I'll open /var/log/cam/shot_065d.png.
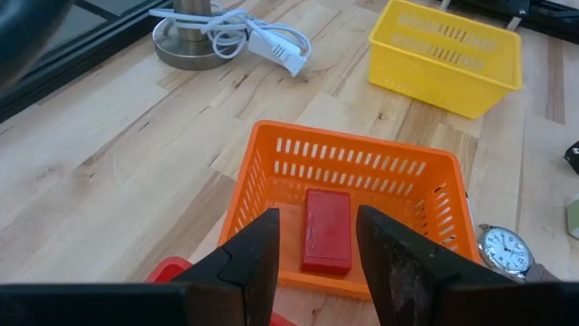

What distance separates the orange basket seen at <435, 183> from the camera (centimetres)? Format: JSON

{"result_cm": 23.7}

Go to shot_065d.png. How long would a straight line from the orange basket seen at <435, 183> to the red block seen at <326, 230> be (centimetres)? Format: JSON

{"result_cm": 9.3}

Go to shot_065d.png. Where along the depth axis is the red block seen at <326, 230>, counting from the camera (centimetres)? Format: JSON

{"result_cm": 22.6}

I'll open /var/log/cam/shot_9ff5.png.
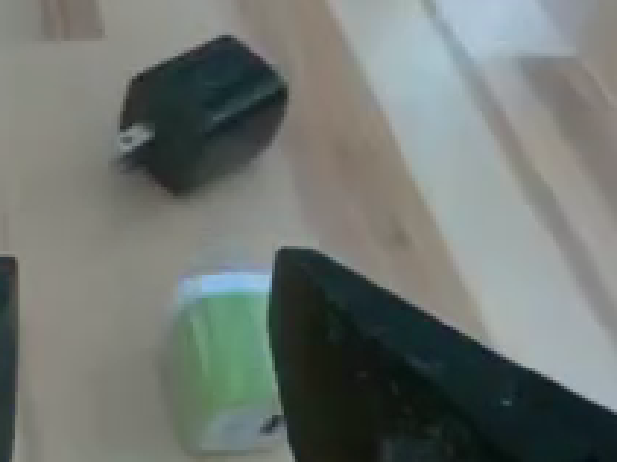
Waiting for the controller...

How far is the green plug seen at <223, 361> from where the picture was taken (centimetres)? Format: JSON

{"result_cm": 22.8}

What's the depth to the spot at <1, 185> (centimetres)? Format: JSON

{"result_cm": 27.6}

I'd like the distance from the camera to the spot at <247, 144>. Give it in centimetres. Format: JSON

{"result_cm": 29.2}

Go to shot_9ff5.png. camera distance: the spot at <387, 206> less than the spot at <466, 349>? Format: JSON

{"result": false}

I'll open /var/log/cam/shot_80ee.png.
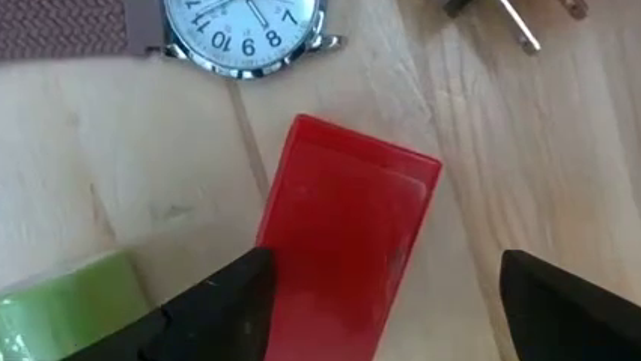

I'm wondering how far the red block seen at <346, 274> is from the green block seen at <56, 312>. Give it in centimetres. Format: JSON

{"result_cm": 6.2}

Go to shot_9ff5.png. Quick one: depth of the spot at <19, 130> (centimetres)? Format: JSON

{"result_cm": 29.1}

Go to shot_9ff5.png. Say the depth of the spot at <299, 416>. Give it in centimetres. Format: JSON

{"result_cm": 10.0}

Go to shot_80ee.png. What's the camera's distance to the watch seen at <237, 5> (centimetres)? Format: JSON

{"result_cm": 11.5}

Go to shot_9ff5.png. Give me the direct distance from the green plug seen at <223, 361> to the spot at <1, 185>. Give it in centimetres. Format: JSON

{"result_cm": 9.6}

